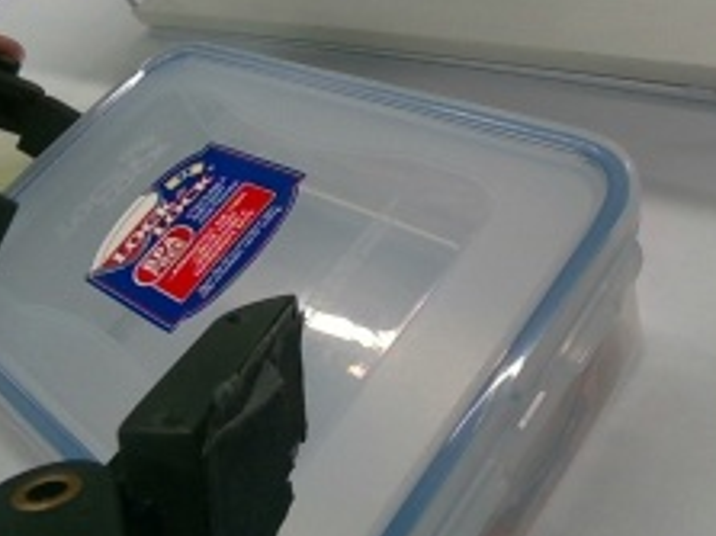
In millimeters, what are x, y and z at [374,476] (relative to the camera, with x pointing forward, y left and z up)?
(126, -3, -38)

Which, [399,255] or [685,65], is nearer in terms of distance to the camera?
[399,255]

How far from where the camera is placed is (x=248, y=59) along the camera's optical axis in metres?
0.227

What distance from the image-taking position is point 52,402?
0.571 ft

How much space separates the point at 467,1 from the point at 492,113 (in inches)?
6.19

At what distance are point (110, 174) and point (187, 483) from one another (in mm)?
168

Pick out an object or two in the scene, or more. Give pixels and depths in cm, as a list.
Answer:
- box [425,271]: 14.7 cm

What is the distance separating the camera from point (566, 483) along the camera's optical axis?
6.97 inches

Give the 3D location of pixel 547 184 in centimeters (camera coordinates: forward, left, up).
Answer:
(14.8, -4.1, 1.8)

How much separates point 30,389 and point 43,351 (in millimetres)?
11

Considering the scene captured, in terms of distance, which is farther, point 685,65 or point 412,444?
point 685,65

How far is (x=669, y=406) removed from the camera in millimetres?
176

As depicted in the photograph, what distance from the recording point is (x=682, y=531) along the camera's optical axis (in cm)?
15.7

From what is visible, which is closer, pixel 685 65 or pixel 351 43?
pixel 685 65

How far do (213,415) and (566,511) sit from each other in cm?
13.0

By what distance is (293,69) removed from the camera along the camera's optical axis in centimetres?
21.5

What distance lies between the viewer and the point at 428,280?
0.145 m

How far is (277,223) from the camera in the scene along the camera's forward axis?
0.572 feet
